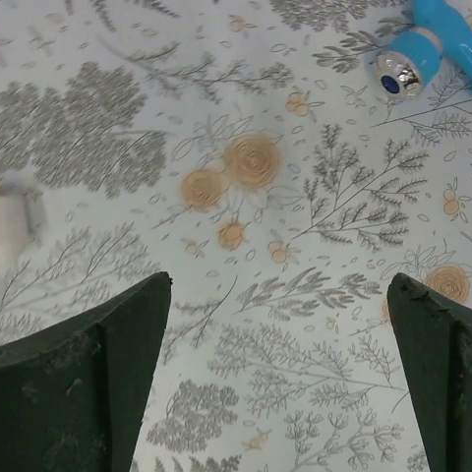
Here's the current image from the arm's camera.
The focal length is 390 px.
Operator: Does nudging the blue faucet toward the right edge of the picture mean closing in on the white stubby fitting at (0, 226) sideways?
Robot: No
Operator: If you covered the right half of this photo with your hand, would most of the white stubby fitting still be visible?
Robot: Yes
Operator: Camera's-eye view: which sideways move, left or right, would risk hitting the blue faucet?
Robot: Right
